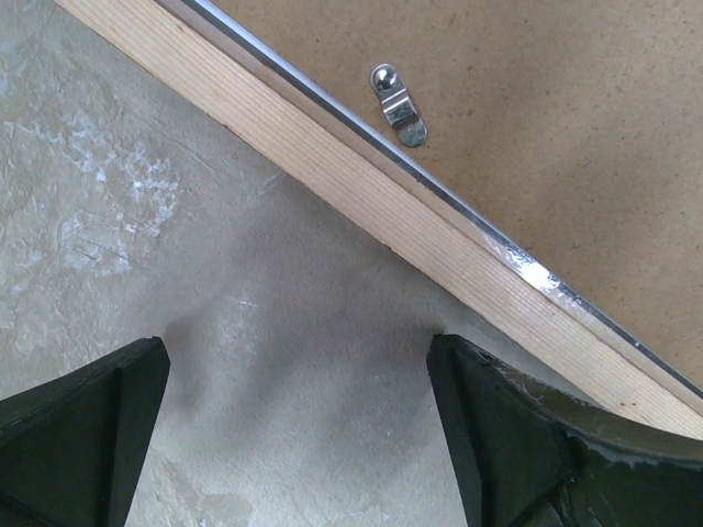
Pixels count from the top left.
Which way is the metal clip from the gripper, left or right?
right
